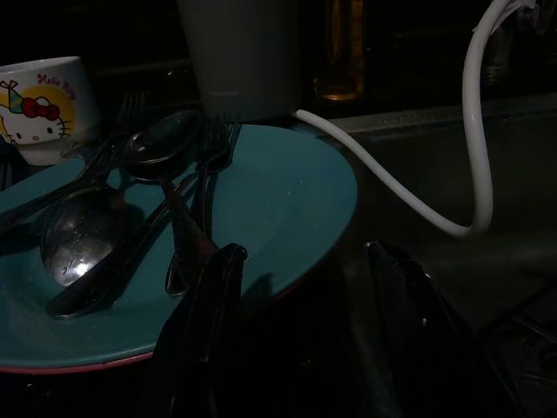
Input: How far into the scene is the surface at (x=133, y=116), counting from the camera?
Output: around 0.318 m
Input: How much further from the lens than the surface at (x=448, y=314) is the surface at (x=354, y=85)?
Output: around 0.333 m
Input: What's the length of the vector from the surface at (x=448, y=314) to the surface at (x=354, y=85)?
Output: around 0.374 m
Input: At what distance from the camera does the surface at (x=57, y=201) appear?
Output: around 0.205 m
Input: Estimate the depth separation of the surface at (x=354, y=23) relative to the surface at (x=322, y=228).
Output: around 0.205 m
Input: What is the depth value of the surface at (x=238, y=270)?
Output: around 0.095 m
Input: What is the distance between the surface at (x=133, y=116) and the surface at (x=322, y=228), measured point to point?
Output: around 0.234 m
